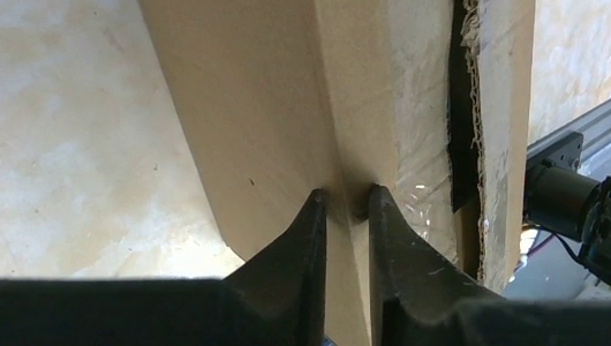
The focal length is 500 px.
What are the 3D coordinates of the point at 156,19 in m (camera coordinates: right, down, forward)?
(-0.056, -0.059, 0.190)

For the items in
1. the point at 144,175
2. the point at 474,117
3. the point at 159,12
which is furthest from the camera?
the point at 144,175

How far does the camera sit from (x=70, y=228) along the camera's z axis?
0.722 ft

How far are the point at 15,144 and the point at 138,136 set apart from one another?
4.6cm

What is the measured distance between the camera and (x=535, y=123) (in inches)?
18.25

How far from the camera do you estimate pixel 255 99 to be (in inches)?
6.15

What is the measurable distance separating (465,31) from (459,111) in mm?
26

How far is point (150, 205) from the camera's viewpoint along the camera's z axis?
0.24m

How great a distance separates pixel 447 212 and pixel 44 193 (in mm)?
157

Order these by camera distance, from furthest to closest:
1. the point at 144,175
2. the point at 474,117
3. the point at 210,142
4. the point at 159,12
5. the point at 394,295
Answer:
the point at 144,175
the point at 210,142
the point at 159,12
the point at 474,117
the point at 394,295

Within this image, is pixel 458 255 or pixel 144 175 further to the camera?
pixel 144 175

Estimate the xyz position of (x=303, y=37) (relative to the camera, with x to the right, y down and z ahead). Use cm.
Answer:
(0.0, -3.3, 11.8)

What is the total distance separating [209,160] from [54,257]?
7.5cm

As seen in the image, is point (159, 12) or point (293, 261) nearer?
point (293, 261)

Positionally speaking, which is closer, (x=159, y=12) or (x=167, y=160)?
(x=159, y=12)

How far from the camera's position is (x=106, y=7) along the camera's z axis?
193 mm

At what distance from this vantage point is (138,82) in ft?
0.70

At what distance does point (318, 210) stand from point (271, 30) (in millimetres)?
48

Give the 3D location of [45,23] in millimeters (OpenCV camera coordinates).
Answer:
(-93, -54, 184)

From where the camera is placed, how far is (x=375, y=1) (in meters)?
0.12

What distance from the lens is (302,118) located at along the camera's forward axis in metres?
0.14

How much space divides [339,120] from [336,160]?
13 mm

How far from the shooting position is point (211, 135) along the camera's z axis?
0.670 feet
